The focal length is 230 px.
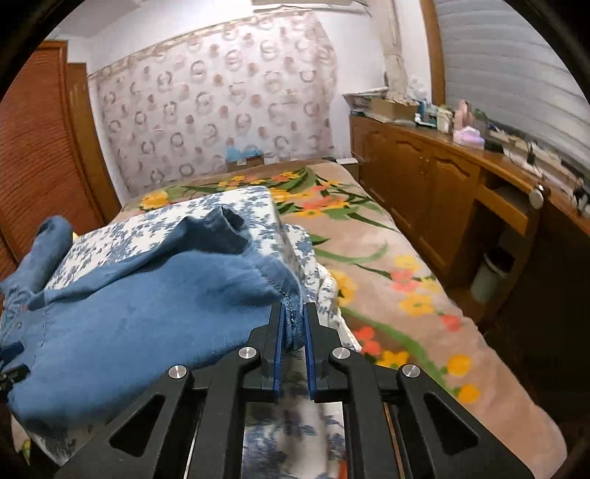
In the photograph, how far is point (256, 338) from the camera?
0.284 feet

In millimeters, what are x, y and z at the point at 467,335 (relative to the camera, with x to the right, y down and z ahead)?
(387, 188, 388)

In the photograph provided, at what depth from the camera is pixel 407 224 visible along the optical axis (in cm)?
138.0

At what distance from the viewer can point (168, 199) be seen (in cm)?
122.8

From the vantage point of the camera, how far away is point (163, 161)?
1.79 m

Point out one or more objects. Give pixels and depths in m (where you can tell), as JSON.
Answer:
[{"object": "cluttered wooden cabinet run", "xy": [424, 192], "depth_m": 1.121}, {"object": "beige flowered blanket", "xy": [387, 295], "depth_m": 0.513}, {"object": "small bin", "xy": [490, 273], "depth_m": 0.868}, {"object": "leg hem", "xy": [293, 321]}, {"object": "louvred wooden wardrobe", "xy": [33, 147]}, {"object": "cardboard box", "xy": [245, 160], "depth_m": 1.781}]

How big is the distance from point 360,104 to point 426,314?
1833mm

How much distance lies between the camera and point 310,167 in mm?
1371

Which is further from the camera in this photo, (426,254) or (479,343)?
(426,254)

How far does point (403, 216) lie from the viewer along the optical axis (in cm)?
140.1

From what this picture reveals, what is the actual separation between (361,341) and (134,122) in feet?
7.80

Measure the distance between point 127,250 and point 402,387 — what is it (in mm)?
388

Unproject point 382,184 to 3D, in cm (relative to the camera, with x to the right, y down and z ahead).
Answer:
(65.1, -50.1, 159.2)

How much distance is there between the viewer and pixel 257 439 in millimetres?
110

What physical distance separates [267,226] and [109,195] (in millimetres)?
2240

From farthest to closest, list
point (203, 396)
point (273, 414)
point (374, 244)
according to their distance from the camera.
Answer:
point (374, 244)
point (273, 414)
point (203, 396)

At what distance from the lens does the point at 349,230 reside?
2.473ft

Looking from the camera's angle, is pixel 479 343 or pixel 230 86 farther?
pixel 230 86
